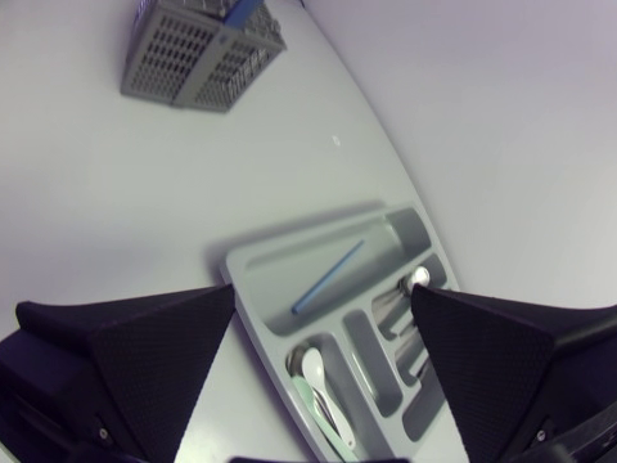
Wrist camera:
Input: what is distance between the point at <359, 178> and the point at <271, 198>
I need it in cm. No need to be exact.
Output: about 22 cm
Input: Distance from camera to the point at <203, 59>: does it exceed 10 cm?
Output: yep
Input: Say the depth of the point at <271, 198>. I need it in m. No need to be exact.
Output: about 0.33 m
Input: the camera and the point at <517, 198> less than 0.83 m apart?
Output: yep
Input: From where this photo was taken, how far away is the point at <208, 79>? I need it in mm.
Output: about 265 mm
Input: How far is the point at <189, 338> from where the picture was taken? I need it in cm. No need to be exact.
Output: about 7 cm
